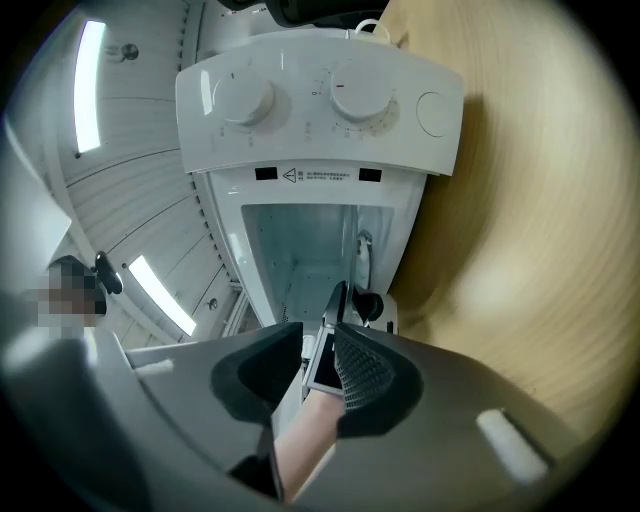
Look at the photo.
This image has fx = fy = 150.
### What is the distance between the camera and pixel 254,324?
The depth is 325 cm.

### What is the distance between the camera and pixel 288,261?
The depth is 46 cm.

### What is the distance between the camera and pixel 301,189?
The depth is 14 cm.

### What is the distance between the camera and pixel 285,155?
The depth is 9 cm.

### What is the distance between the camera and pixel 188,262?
The depth is 212 cm.

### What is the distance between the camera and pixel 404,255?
The depth is 21 cm.

